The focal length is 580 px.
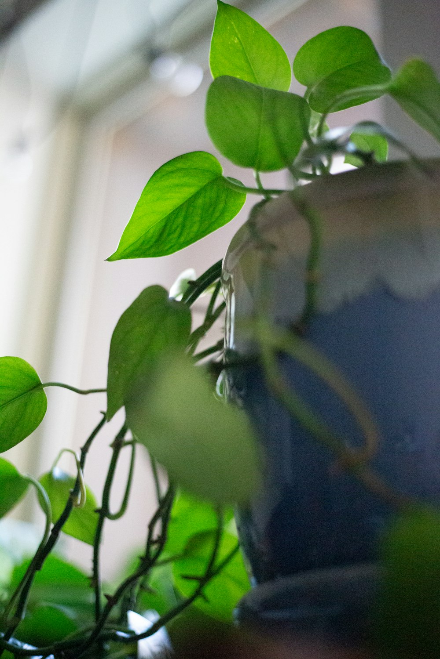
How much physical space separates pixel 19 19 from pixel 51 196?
17.7 inches

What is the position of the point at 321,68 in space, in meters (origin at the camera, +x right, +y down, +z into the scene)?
(0.05, -0.14, 0.31)

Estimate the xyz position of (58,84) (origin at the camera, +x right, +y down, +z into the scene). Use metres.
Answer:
(-0.47, -0.71, 1.68)

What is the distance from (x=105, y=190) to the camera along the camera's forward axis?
5.44 feet

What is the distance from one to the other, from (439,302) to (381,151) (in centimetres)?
18

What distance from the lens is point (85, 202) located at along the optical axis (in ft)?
5.46

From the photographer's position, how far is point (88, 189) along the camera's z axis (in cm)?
167

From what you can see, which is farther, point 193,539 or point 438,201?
point 193,539

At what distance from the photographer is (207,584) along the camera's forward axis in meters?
0.39

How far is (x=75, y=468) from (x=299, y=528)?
1.32m

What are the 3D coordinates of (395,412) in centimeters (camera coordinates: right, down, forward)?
(6, 3, 21)

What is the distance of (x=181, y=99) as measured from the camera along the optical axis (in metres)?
1.54

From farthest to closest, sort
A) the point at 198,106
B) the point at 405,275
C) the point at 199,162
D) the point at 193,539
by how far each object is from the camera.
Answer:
the point at 198,106 > the point at 193,539 > the point at 199,162 > the point at 405,275

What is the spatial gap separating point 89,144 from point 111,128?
8 cm

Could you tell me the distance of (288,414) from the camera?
23cm

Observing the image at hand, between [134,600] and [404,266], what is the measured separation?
0.31m

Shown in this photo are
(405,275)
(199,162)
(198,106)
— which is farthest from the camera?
(198,106)

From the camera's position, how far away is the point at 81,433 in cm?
145

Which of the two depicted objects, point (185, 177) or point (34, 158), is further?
point (34, 158)

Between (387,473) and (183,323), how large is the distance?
0.13 metres

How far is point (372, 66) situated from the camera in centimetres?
31

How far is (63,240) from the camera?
1633mm

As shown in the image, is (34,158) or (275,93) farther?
(34,158)
